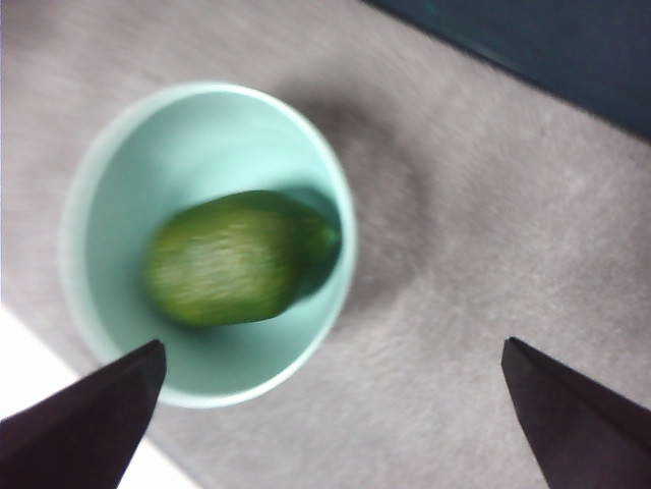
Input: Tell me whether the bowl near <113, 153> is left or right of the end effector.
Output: Left!
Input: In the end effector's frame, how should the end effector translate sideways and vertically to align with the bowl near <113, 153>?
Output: Go 3.5 inches to the left and 1.5 inches up.
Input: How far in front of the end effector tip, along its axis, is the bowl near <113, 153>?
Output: 3.1 inches ahead.
